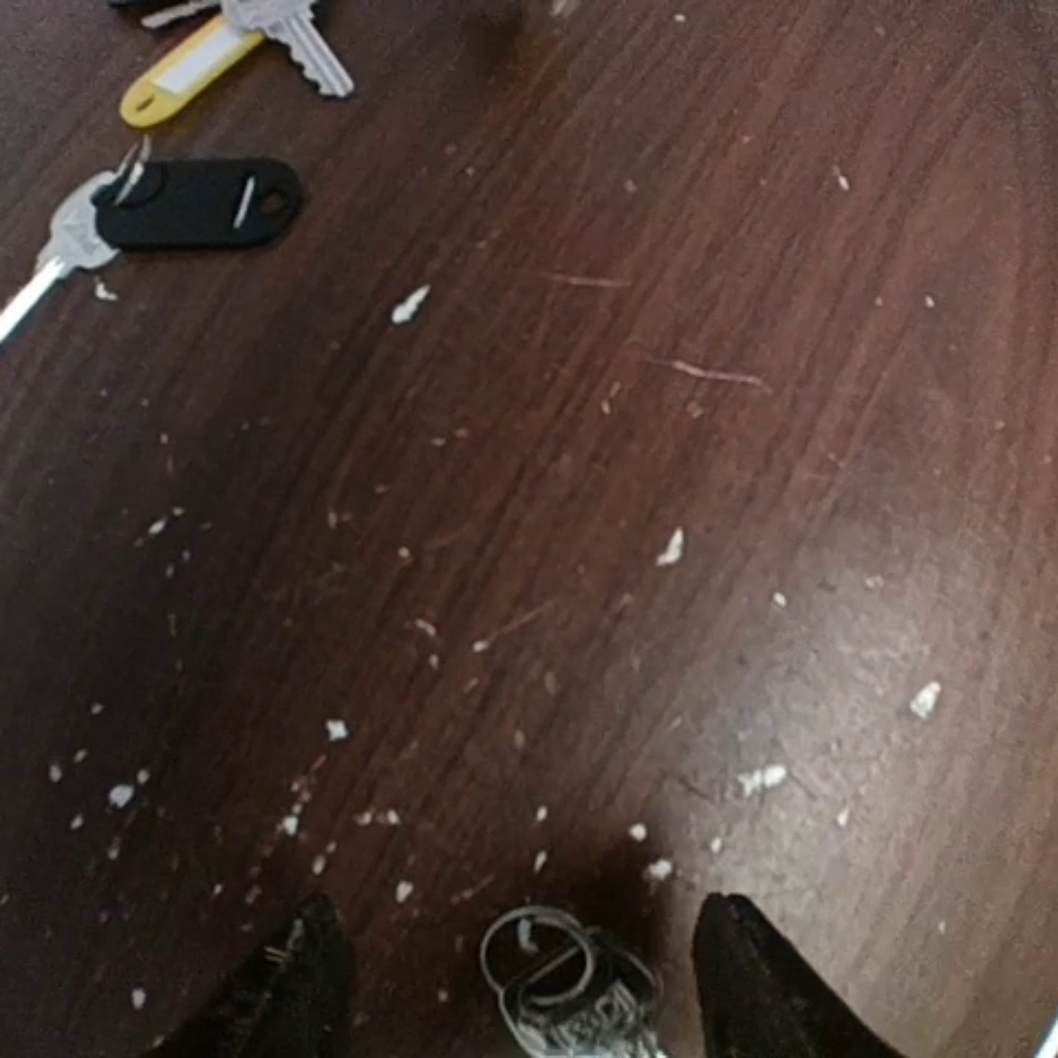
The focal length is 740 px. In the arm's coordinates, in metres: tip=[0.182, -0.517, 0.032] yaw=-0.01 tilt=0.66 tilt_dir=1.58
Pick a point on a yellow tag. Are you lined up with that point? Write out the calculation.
Yellow tag: at (214, 49)
Going straight down, the gripper lands at: (527, 898)
Error right in the image ≈ -0.073 m
Error up in the image ≈ 0.180 m
Image right, in the arm's axes = (cos(yaw), sin(yaw)) = (cos(-0.01), sin(-0.01)) = (1.000, -0.010)
Image up, in the arm's axes = (-sin(yaw), cos(yaw)) = (0.010, 1.000)
Move = error right × image right + error up × image up = -0.073 × (1.000, -0.010) + 0.180 × (0.010, 1.000) = (-0.071, 0.181) m
New position = tip + move = (0.182, -0.517) + (-0.071, 0.181) = (0.111, -0.336) m
Distance to move = √((-0.071)² + 0.181²) = 0.194 m
Lined up (within 0.02 m)? 0.194 ≥ 0.02, so no
